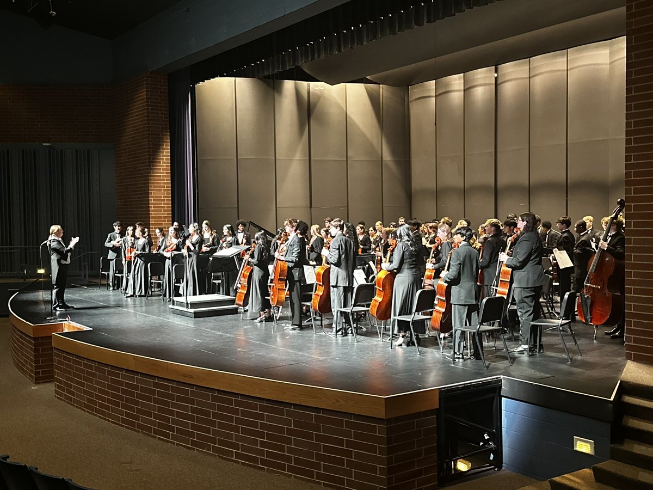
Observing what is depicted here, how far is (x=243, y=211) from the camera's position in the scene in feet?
56.6

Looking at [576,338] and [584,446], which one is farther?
[576,338]

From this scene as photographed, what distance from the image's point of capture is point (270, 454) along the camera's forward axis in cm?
602

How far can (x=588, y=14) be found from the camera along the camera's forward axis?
452 inches

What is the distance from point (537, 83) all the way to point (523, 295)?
9.16m

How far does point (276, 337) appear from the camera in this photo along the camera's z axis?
342 inches

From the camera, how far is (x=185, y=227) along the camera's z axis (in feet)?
47.0

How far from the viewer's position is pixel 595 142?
14.2 meters

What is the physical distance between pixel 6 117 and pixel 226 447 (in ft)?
38.5

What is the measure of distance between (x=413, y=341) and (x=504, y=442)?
218 centimetres

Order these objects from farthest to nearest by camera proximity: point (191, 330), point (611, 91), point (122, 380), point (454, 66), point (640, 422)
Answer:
point (454, 66) > point (611, 91) > point (191, 330) > point (122, 380) > point (640, 422)

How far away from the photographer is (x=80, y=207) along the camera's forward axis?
17.2 metres

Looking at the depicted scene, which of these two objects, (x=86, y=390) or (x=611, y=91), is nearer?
(x=86, y=390)

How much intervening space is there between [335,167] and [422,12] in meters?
9.22

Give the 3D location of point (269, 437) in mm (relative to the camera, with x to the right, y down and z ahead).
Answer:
(-489, 1638, 6027)

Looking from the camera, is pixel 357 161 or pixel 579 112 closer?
pixel 579 112

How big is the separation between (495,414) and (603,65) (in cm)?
1005

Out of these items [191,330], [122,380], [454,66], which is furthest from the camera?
[454,66]

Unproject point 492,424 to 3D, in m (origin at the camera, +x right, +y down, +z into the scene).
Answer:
(1.45, 1.57, 6.20)

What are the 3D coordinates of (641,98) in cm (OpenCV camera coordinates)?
(254, -118, 571)

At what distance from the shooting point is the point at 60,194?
56.4 feet

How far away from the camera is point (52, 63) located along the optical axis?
15469 millimetres

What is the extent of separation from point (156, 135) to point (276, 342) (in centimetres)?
768
